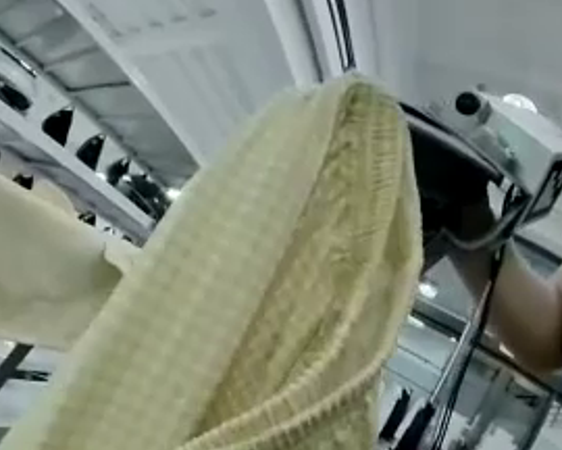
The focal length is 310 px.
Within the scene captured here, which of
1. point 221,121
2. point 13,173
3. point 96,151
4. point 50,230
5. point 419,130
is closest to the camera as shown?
point 419,130

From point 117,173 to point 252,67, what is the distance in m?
1.33

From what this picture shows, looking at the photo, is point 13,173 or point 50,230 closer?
point 50,230

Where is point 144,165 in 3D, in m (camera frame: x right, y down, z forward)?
(-0.882, -0.440, 2.057)

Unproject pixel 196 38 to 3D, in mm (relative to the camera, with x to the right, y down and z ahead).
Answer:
(-473, -1277, 2079)

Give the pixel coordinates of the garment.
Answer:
(230, 394)

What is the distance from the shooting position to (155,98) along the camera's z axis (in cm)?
126.3

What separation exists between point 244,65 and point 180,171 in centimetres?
111.2

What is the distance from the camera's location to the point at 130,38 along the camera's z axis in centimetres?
235.2

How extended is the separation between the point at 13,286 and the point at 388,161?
1.068 feet

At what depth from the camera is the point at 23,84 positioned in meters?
0.84

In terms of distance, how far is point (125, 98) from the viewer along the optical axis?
135.9 cm

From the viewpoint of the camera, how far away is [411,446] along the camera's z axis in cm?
387.7

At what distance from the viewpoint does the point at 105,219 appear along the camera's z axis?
182.7cm

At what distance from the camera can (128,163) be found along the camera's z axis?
1.90m

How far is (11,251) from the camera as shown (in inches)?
8.93

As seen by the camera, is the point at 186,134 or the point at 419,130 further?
the point at 186,134

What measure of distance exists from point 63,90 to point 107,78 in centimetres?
41.2
